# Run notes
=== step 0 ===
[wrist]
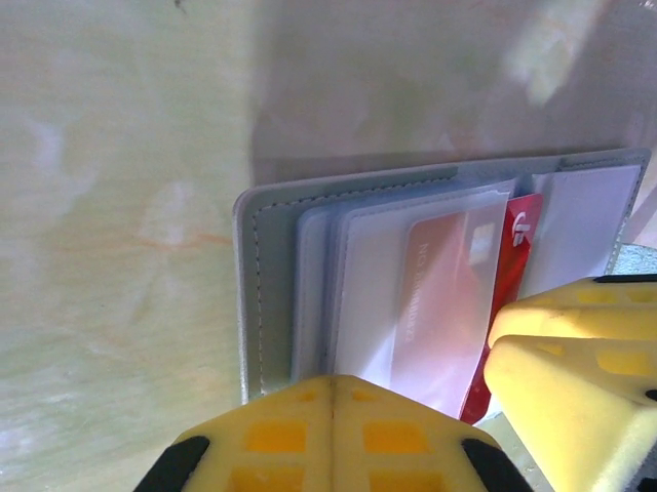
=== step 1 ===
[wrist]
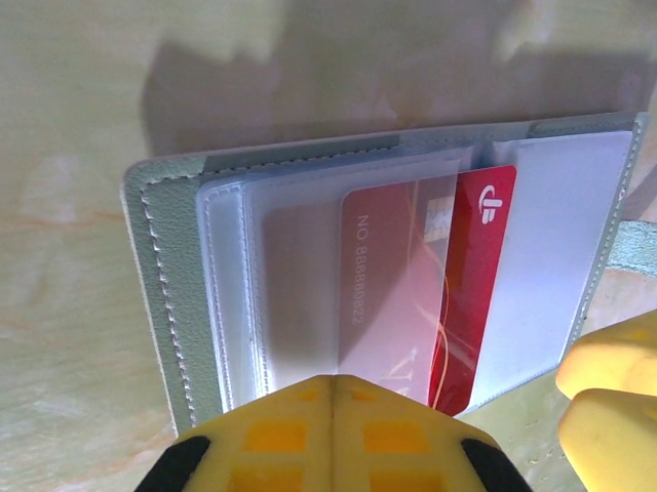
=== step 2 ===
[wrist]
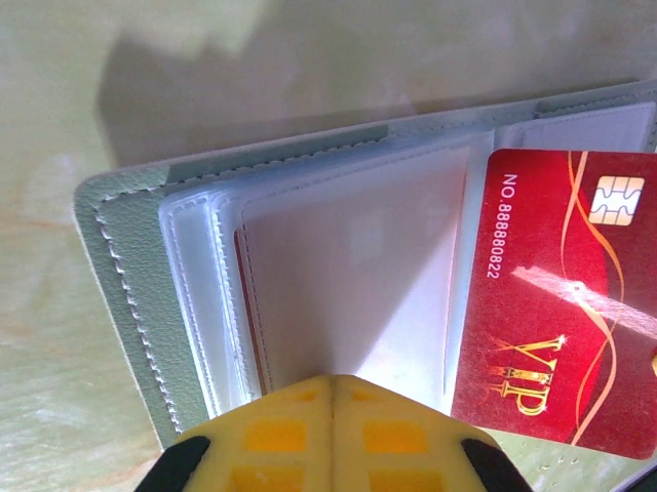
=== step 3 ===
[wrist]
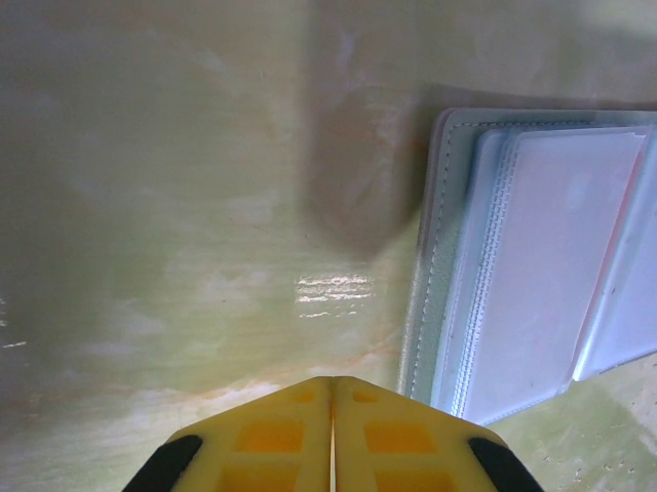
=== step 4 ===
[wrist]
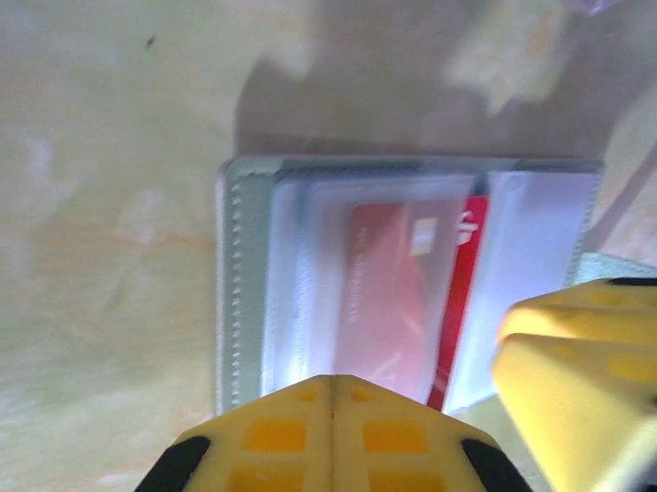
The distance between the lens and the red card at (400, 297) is 11.8 cm.
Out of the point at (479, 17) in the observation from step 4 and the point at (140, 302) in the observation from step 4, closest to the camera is the point at (140, 302) in the observation from step 4.
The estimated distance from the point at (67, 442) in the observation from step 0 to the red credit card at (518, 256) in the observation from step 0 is 12.2 cm.
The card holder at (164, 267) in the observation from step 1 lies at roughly 7.5 cm from the camera.
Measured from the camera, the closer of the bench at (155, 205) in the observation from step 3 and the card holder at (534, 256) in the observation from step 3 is the bench.
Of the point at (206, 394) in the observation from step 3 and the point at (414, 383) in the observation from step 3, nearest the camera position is the point at (206, 394) in the observation from step 3.
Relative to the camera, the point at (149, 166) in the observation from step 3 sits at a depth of 7.3 cm.
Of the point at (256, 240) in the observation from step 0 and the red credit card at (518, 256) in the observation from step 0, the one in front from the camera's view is the point at (256, 240) in the observation from step 0.
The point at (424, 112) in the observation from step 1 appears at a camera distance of 9.5 cm.
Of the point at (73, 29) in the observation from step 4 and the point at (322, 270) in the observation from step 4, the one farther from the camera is the point at (322, 270) in the observation from step 4.
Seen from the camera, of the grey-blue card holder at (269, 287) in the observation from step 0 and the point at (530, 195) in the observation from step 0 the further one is the point at (530, 195) in the observation from step 0.
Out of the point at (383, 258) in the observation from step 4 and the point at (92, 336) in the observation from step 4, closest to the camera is the point at (92, 336) in the observation from step 4.
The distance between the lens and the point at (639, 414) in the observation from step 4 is 7.4 cm.
